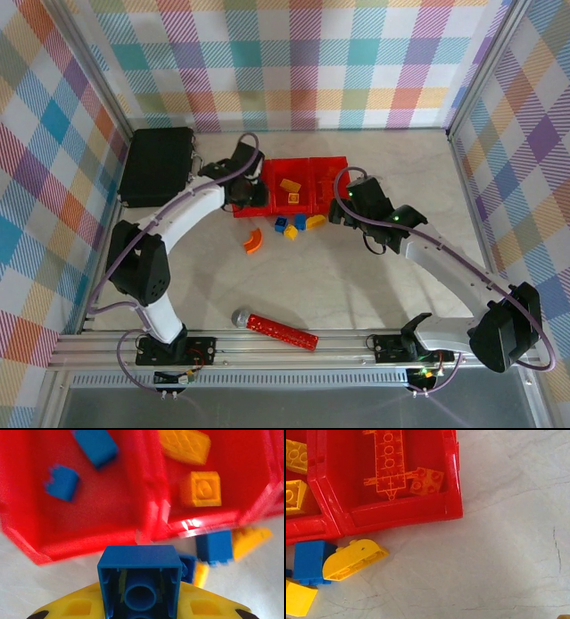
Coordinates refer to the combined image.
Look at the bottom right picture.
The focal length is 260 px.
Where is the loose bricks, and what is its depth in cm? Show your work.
Location: (310, 559)
Edge pixels: (312, 585), (316, 541)
Span in the image = sqrt((316 - 312)**2 + (585 - 541)**2) = 44 px
Actual span ~ 4.7 cm
Distance from the camera = focal length * actual span / span in the image = 260 * 4.7 / 44 = 27.8 cm
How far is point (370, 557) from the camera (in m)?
0.268
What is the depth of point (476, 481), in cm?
28.1
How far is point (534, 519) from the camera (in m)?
0.260
